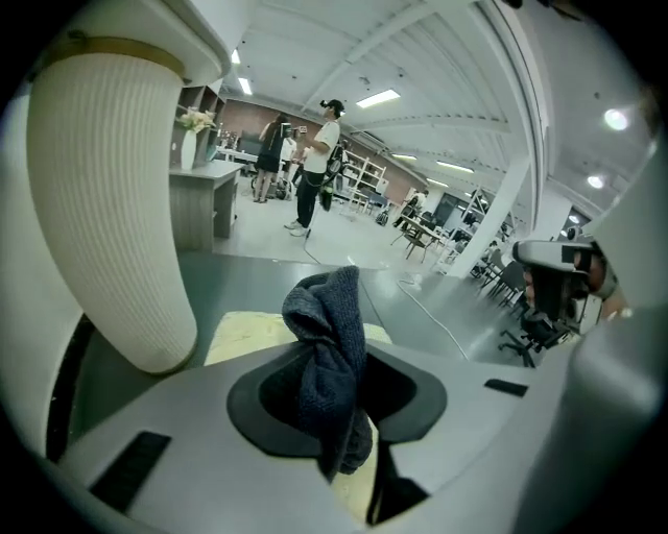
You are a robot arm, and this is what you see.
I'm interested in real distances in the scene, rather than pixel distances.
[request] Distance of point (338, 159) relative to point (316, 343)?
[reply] ~200 centimetres
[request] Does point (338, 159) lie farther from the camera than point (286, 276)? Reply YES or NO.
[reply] YES
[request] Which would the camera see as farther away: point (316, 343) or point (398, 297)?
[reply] Point (398, 297)
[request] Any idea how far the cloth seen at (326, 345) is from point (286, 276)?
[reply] ~84 centimetres
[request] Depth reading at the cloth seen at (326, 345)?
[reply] ~8 centimetres
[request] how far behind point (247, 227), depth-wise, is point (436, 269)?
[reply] ~116 centimetres
